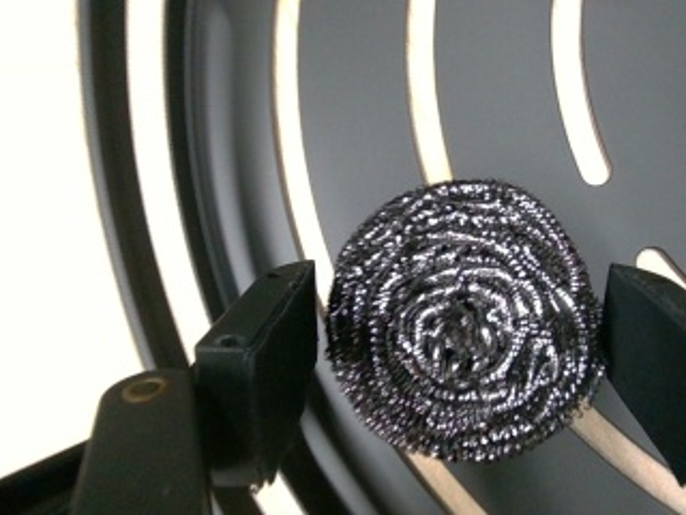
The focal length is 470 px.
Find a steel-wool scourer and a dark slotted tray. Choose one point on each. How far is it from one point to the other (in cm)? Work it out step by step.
Steel-wool scourer: pixel (464, 322), depth ≈ 7.8 cm
Dark slotted tray: pixel (654, 129), depth ≈ 12.0 cm
Offset across the image ≈ 7.0 cm
Depth offset = 12.0 − 7.8 = 4.2 cm
Distance = √(offset across the image² + depth offset²) = √(7.0² + 4.2²) = 8.2 cm
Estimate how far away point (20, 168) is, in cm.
14.8
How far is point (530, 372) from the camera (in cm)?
7.7
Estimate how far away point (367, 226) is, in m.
0.08
